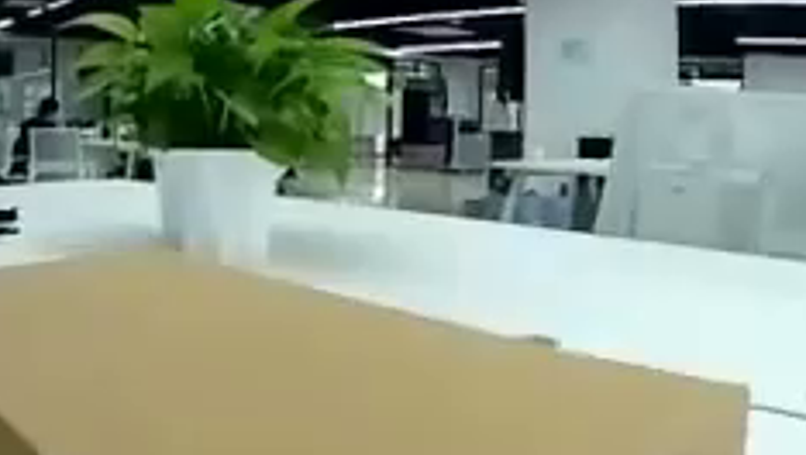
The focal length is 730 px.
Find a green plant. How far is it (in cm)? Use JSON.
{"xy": [208, 74], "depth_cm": 80.3}
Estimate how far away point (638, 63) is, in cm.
470.9
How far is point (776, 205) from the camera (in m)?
0.95
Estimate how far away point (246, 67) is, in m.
0.81
